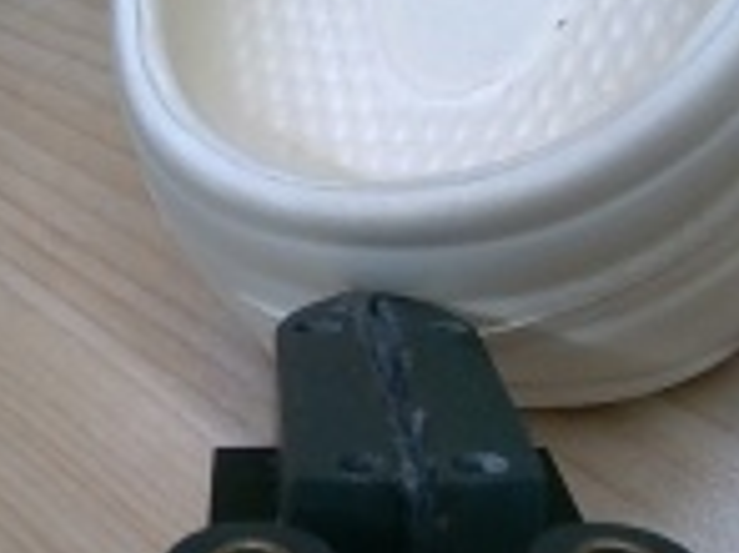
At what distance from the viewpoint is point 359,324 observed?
0.333ft

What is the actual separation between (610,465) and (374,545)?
0.058 m

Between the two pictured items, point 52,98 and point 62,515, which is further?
point 52,98

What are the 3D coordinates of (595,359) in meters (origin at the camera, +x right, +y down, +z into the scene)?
(0.025, 0.009, 0.122)

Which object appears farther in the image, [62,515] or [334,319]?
[62,515]

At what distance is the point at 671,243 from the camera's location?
0.385 feet

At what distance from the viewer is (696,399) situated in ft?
0.437

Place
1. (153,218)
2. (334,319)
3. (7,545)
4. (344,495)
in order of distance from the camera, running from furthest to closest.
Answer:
(153,218) > (7,545) > (334,319) > (344,495)

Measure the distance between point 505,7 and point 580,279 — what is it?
1.25 inches

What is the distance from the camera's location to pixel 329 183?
0.333 ft

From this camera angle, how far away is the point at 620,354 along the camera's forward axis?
12.7cm

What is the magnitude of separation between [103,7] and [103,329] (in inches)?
2.62

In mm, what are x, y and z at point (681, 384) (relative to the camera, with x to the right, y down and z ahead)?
(37, 13, 135)

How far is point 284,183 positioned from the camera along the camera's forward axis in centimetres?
10.4

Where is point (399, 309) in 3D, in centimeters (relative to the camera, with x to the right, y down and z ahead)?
(0.3, 0.3, 10.3)

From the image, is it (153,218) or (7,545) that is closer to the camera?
(7,545)

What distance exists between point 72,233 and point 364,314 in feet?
0.269

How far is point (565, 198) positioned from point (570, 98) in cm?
1.0

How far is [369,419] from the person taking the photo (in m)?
0.087

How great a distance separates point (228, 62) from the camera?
126mm

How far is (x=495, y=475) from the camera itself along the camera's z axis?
0.079m

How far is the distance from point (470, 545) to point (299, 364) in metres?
0.024

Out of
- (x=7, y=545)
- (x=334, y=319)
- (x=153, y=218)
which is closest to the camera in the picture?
(x=334, y=319)
